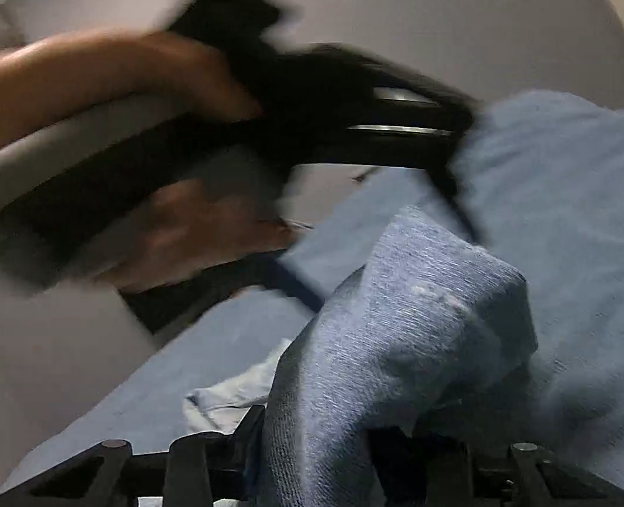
Q: What's the range from the camera to pixel (405, 20)?
Options: 1.79 meters | 2.58 meters
A: 1.79 meters
Q: What's the z-distance of pixel (58, 391) from the camera?
Options: 0.84 meters | 1.32 meters | 2.06 meters
A: 2.06 meters
Q: What is the depth value of pixel (408, 162)?
Options: 0.09 meters | 0.17 meters | 0.05 meters
A: 0.17 meters
Q: the depth at pixel (296, 151)?
Options: 0.12 meters | 0.17 meters
A: 0.17 meters
Q: closer one? pixel (58, 408) / pixel (604, 79)
Options: pixel (604, 79) | pixel (58, 408)
A: pixel (604, 79)
Q: What is the true 3D distance from pixel (408, 162) to pixel (405, 20)?
Options: 0.52 meters | 3.84 meters | 1.97 meters | 1.01 meters
A: 1.97 meters
